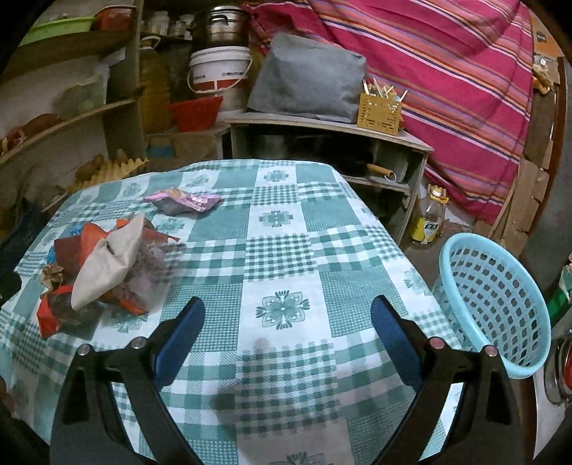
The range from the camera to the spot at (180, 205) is 30 cm.
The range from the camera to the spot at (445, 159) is 94 cm.
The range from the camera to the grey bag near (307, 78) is 67 cm.
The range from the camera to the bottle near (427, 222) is 95 cm.
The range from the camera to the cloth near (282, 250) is 26 cm.
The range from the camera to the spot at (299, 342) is 17 cm.
